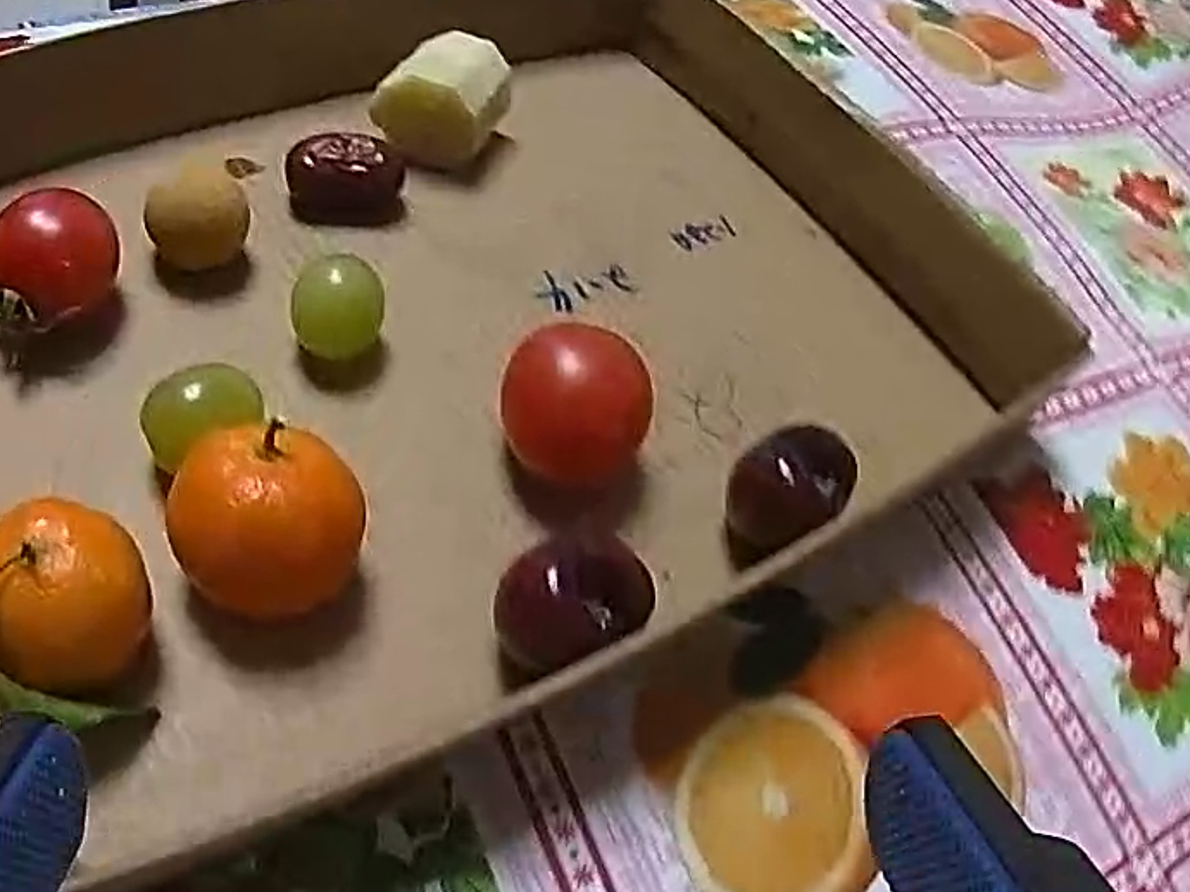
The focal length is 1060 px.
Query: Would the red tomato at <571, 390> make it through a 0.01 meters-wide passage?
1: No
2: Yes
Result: 1: No
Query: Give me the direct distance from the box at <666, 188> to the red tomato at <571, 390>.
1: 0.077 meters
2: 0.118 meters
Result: 2: 0.118 meters
